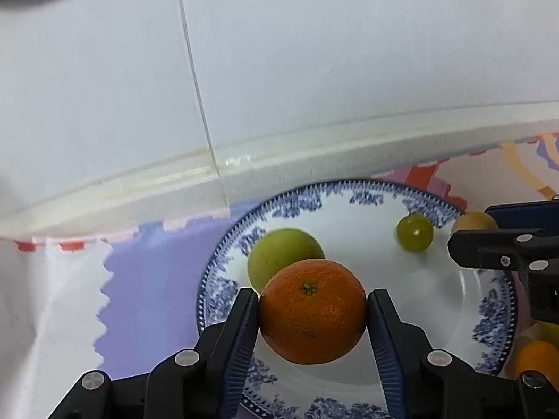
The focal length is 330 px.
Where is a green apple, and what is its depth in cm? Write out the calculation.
Location: (282, 247)
Opposite edges: (247, 271), (312, 236)
Size in the image = sqrt((312 - 247)^2 + (271 - 236)^2) = 74 px
Real size: about 4.5 cm
Depth = focal length * real size / size in the image = 330 * 4.5 / 74 = 20.1 cm
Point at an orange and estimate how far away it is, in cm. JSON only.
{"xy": [311, 312], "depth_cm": 10.0}
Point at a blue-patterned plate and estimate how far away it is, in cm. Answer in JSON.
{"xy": [465, 309], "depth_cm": 19.2}
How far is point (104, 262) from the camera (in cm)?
24.7
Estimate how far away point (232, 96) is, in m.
0.242
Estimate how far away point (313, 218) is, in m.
0.270
